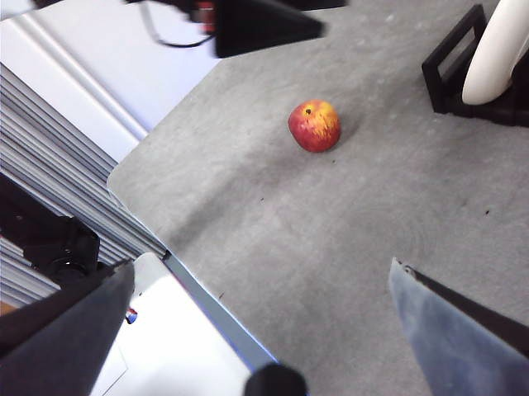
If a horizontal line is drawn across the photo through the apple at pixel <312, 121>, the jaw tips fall below it.
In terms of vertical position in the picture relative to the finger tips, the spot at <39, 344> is further down.
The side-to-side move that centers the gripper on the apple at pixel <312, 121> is 0.059 m right.
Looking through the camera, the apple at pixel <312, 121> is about 0.520 m away.
